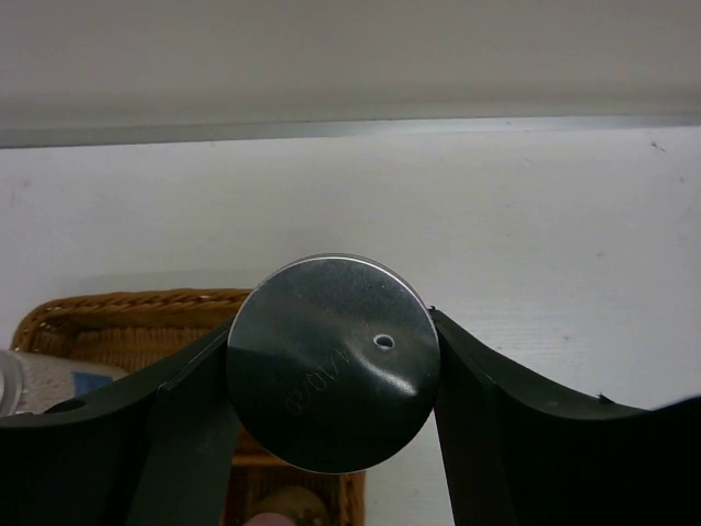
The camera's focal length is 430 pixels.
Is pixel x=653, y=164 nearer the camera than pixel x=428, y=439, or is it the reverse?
Should be pixel x=428, y=439.
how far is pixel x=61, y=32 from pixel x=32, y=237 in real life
It comes to 21.3 cm.
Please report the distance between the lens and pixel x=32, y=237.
About 45.5 cm from the camera.
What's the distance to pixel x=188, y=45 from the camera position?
The depth is 37.6 cm.
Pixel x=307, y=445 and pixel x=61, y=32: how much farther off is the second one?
25.4 cm, approximately.
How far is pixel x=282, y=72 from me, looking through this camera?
About 40.8 cm from the camera.
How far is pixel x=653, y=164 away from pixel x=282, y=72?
It's about 38.5 cm.
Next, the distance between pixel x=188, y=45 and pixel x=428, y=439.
Straight line: 40.3 cm.
